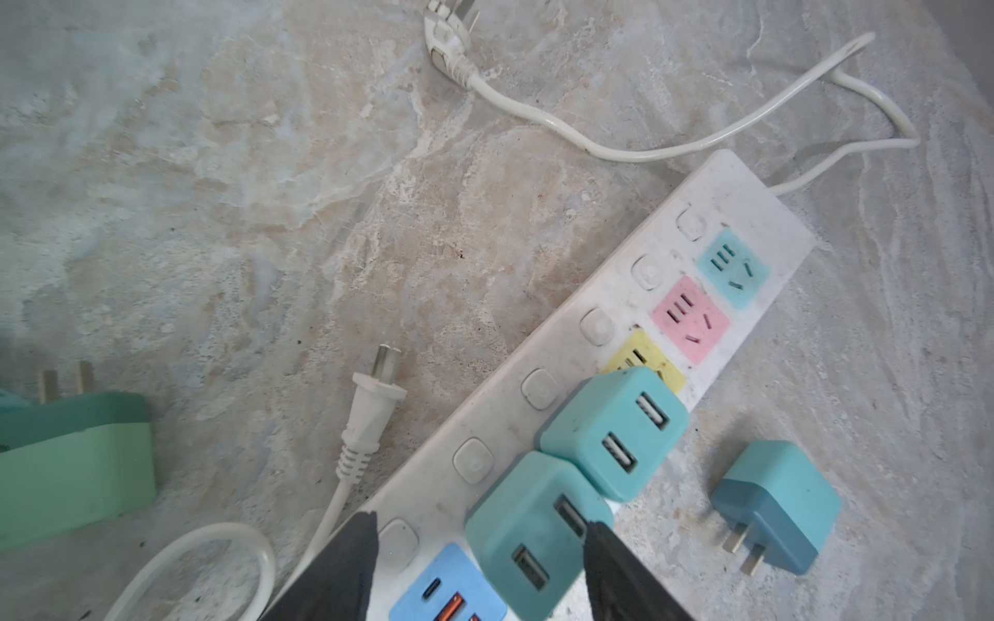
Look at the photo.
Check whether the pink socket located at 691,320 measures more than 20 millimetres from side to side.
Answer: yes
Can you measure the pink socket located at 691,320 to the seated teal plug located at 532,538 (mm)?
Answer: ~132 millimetres
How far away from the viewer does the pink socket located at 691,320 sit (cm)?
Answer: ~17.6 centimetres
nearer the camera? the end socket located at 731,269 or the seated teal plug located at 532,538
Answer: the seated teal plug
